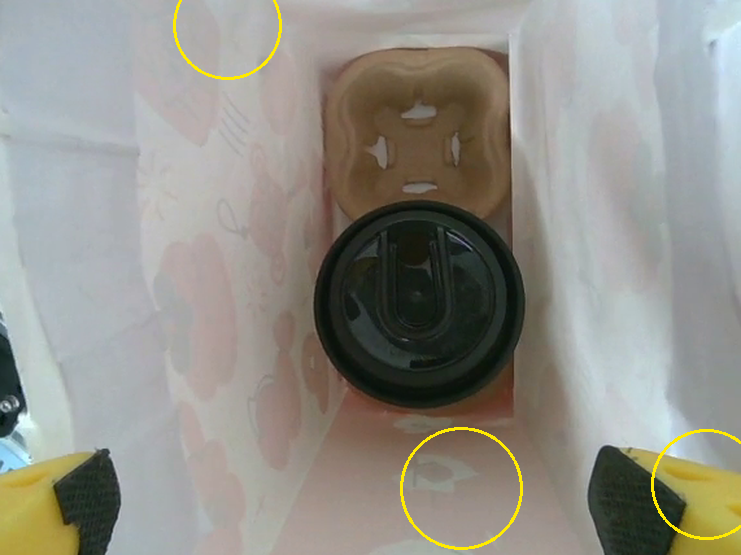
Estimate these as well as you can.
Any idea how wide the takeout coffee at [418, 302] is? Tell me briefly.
That'd be about 83 mm.
